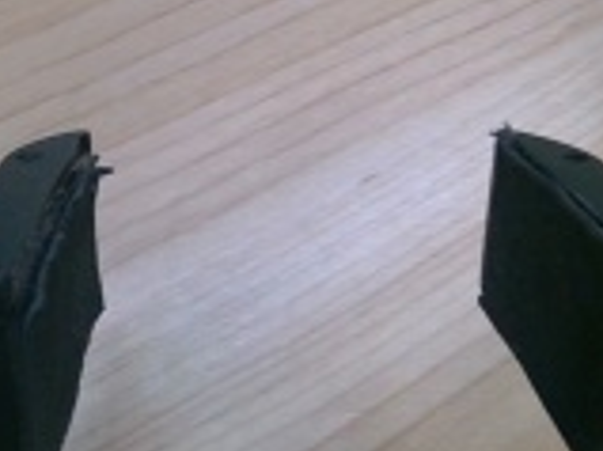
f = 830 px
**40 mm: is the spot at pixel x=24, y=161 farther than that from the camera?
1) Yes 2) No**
1

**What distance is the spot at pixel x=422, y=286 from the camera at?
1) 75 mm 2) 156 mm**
2

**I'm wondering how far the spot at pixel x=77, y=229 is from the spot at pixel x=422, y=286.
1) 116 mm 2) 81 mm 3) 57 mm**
2

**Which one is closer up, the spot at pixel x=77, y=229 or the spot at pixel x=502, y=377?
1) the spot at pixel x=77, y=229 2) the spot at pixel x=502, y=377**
1

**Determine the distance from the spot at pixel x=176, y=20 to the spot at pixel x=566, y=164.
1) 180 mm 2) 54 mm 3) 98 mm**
3

